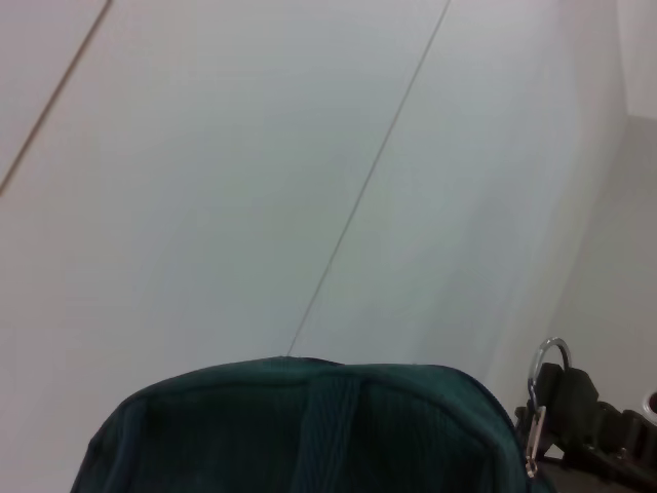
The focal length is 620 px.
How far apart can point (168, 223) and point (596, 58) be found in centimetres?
99.4

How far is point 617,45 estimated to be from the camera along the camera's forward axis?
1.270m

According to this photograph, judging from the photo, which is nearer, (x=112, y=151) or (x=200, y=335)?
(x=112, y=151)

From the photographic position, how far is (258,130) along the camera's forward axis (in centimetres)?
54.0

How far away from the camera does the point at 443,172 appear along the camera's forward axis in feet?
2.724

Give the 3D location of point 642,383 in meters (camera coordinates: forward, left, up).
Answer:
(1.380, -0.698, -0.294)

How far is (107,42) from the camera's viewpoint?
1.353ft

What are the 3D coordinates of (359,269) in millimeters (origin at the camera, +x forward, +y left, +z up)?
(740, -45, -24)

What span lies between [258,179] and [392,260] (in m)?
0.290

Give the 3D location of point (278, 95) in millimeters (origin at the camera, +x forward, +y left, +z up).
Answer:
(546, 38, 135)

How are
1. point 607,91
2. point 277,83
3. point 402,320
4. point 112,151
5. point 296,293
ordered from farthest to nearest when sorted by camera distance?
point 607,91 → point 402,320 → point 296,293 → point 277,83 → point 112,151

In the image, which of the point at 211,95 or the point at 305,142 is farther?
the point at 305,142

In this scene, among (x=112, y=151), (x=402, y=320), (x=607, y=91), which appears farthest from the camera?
(x=607, y=91)

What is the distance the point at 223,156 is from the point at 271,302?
0.569ft

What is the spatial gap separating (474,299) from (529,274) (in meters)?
0.240

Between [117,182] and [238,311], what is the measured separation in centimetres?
19.1

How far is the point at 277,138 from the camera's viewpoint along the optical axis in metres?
0.561

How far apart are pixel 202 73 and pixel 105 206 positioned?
125mm

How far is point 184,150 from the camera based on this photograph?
484 millimetres

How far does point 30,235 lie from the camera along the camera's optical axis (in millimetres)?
410

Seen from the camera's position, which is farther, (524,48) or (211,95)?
(524,48)

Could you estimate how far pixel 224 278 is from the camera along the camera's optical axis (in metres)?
0.563

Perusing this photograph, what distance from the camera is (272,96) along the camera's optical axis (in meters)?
0.541
